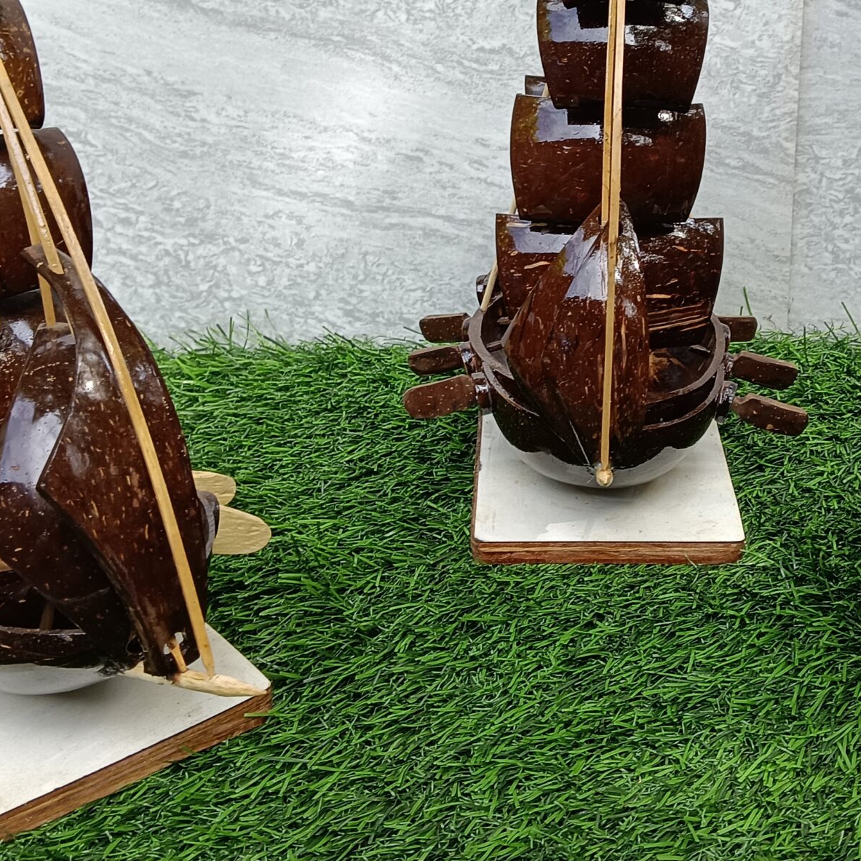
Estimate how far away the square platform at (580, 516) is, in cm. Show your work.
Opposite edges: (473, 490), (734, 492)
Real size ≈ 12.7 cm
Size in the image = √((734 − 473)² + (492 − 490)²) = 261 px
Focal length ≈ 1400 px
Depth = focal length × real size ÷ size in the image = 1400 × 12.7 ÷ 261 = 68.1 cm
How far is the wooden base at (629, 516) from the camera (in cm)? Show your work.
Opposite edges: (473, 490), (738, 504)
Real size ≈ 12.9 cm
Size in the image = √((738 − 473)² + (504 − 490)²) = 265 px
Depth = focal length × real size ÷ size in the image = 1400 × 12.9 ÷ 265 = 68.2 cm
